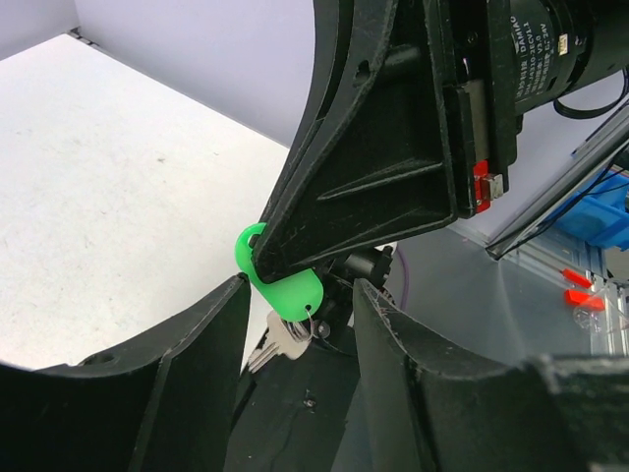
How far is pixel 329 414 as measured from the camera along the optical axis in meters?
0.512

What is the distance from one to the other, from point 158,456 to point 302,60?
724 mm

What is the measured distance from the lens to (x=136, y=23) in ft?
2.605

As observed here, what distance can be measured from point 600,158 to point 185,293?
64.2cm

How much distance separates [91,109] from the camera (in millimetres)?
719

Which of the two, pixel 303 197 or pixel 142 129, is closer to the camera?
pixel 303 197

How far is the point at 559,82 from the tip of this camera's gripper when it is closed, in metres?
0.138

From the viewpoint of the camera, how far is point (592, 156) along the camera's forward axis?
0.574 metres

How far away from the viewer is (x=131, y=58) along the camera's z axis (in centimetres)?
86.4

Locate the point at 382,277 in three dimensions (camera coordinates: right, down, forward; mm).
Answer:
(93, 49, 512)

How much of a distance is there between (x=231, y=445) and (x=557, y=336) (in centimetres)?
59.3

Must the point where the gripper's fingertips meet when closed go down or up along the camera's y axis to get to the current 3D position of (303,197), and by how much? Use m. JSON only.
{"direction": "up", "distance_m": 0.033}

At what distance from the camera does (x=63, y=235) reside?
0.563 metres

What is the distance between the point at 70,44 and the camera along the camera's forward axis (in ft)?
2.653

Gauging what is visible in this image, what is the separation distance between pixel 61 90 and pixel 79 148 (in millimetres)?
162

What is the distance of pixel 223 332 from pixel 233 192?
60.6 cm

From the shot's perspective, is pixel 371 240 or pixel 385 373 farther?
pixel 371 240

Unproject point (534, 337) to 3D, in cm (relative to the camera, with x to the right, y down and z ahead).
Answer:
(39.3, 17.2, 67.8)

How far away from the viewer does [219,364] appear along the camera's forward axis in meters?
0.104

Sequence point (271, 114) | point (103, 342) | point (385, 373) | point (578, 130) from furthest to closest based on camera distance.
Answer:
point (271, 114) > point (578, 130) > point (103, 342) > point (385, 373)

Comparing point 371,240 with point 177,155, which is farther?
point 177,155

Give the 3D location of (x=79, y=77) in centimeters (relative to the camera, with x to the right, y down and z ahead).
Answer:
(-46.4, -32.4, 76.0)

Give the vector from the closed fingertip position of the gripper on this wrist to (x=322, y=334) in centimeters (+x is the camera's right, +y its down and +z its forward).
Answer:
(2.0, 12.0, 41.2)

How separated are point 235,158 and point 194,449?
2.287ft

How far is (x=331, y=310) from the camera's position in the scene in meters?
0.588

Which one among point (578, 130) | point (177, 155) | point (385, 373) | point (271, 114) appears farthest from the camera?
point (271, 114)

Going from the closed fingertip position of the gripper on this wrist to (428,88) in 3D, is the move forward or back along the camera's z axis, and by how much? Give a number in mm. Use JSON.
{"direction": "back", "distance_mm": 18}
